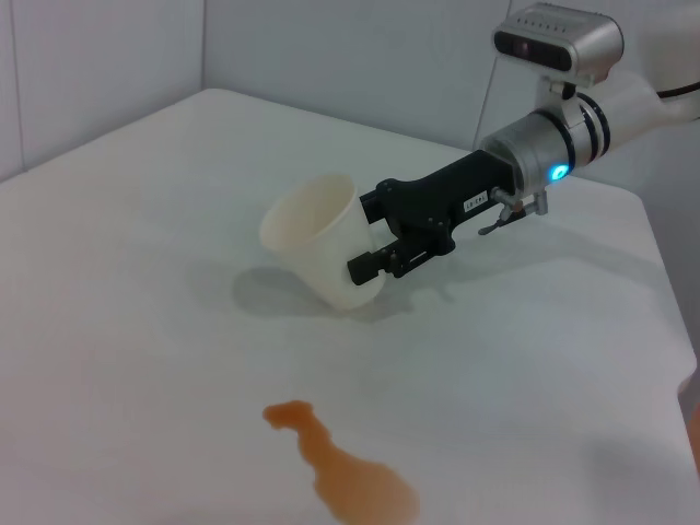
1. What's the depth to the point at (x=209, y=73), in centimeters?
About 91.6cm from the camera.
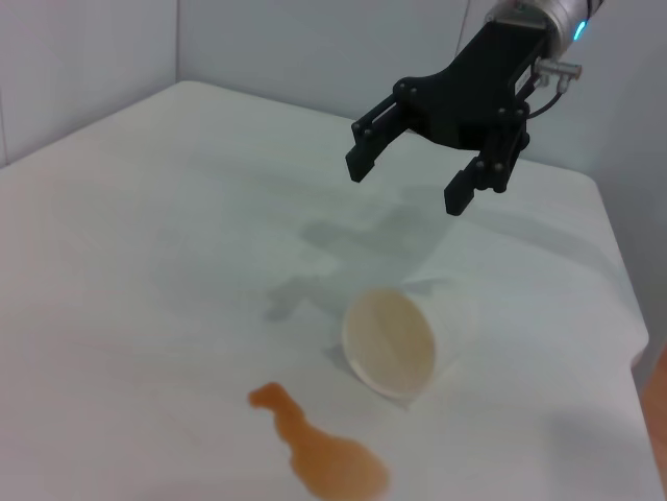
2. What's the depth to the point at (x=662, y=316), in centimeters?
About 89.5cm from the camera.
